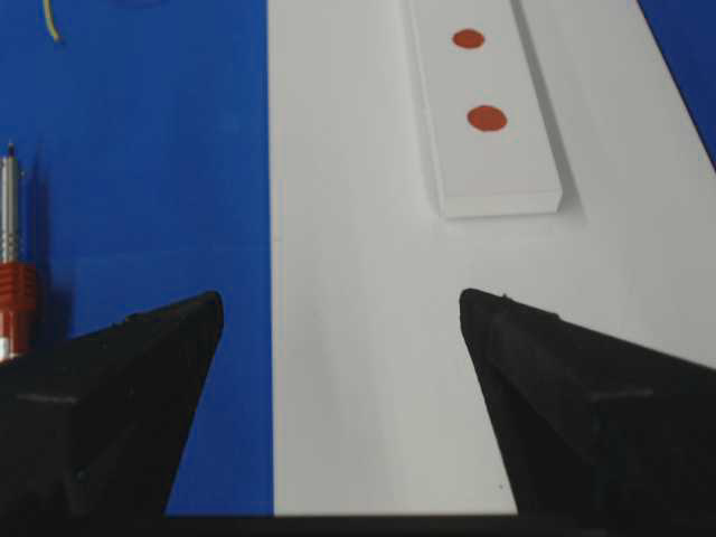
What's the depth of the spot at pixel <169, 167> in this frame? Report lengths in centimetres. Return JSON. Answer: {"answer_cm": 37.6}
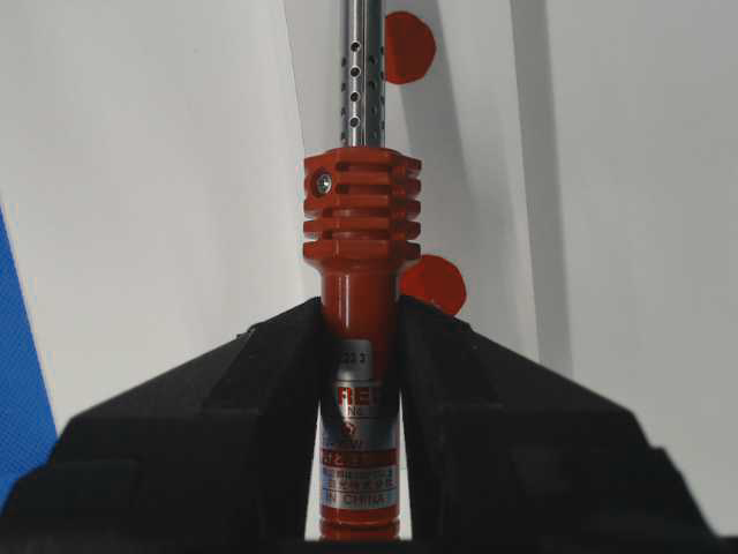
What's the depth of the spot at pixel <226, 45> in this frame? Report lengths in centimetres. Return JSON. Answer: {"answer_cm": 19.7}
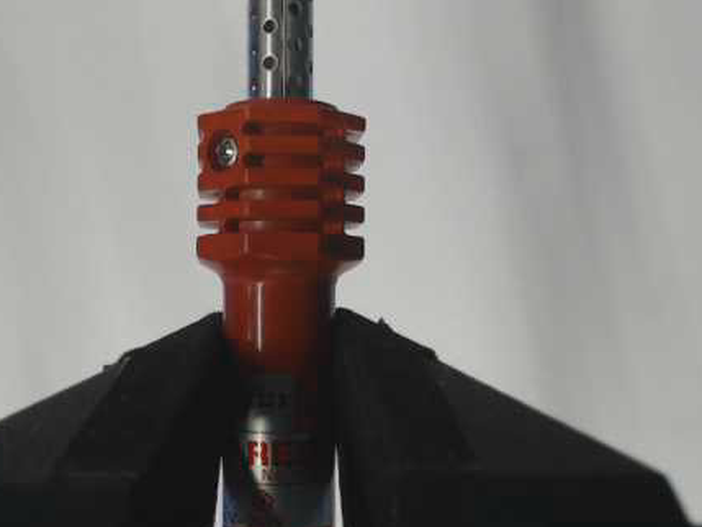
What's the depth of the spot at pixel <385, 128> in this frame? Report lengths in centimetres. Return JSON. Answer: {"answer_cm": 24.9}
